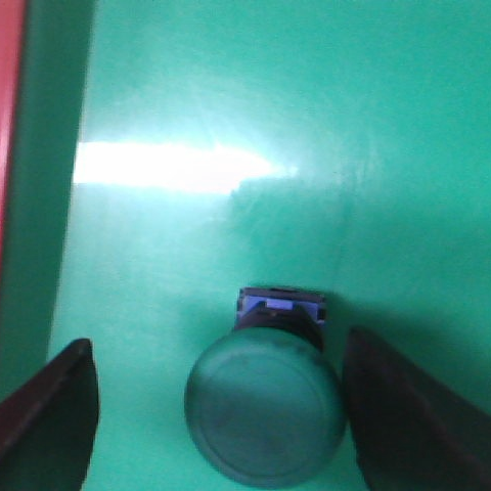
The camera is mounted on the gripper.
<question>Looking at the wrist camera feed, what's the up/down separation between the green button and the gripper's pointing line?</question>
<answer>Down: 0.4 cm</answer>
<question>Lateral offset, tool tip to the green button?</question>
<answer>Right: 0.8 cm</answer>
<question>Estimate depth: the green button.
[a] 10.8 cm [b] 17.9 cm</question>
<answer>[a] 10.8 cm</answer>
